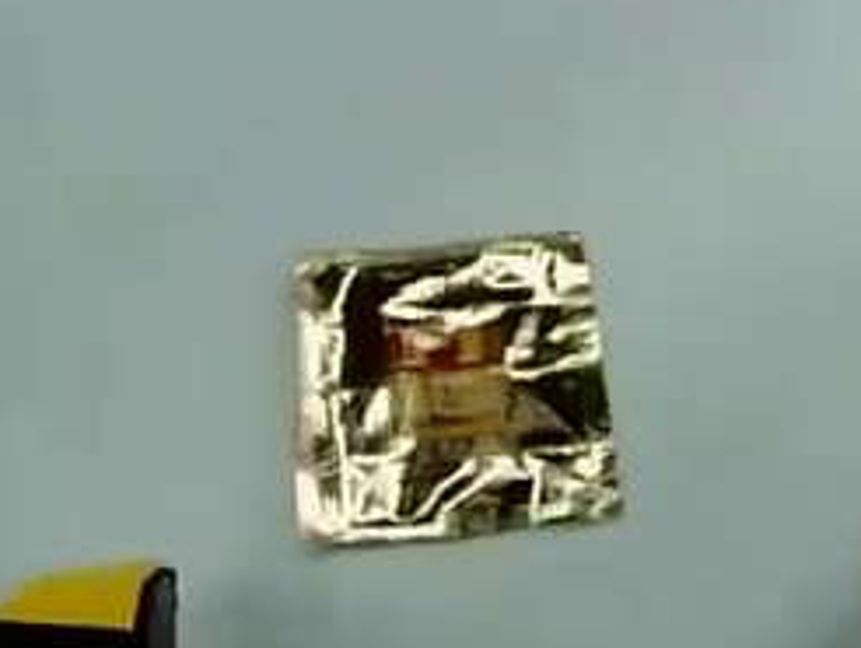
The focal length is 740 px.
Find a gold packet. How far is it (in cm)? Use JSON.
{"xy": [449, 362], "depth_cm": 14.9}
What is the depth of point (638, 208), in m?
0.168
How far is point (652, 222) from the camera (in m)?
0.166
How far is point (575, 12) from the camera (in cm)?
19.7
